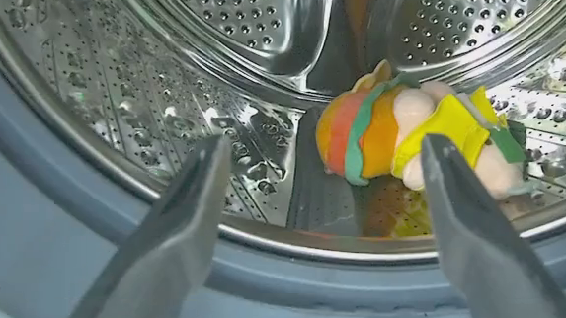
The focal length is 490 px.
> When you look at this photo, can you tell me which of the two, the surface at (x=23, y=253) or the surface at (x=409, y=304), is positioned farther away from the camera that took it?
the surface at (x=409, y=304)
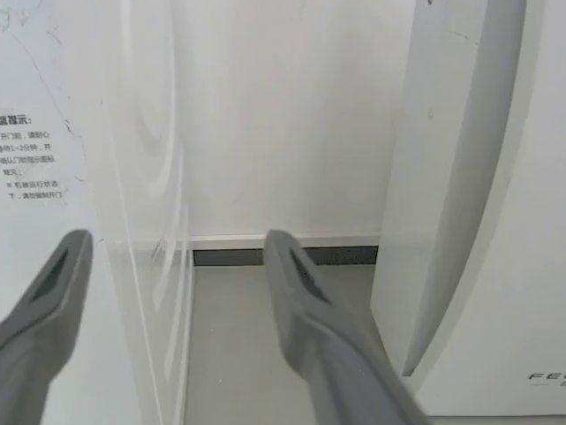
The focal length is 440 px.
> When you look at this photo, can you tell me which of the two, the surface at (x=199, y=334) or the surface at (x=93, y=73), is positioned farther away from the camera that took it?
the surface at (x=199, y=334)
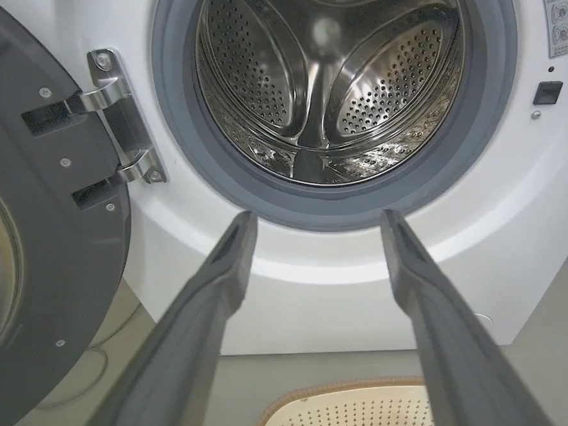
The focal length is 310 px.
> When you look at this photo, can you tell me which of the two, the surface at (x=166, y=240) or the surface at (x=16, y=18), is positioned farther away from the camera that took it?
the surface at (x=166, y=240)
